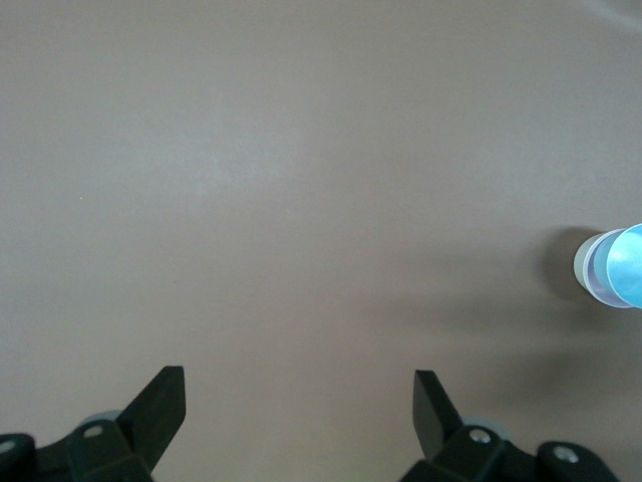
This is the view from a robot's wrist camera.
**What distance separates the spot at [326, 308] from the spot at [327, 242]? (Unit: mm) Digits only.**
110

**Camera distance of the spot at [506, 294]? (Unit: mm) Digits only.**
627

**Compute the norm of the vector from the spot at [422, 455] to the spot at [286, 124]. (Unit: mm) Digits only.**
602

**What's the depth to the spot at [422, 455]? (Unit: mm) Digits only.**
665

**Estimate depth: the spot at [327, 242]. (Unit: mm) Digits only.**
634

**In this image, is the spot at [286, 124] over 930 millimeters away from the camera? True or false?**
False.

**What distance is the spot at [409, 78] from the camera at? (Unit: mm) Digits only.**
602

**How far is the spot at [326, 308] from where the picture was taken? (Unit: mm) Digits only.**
644

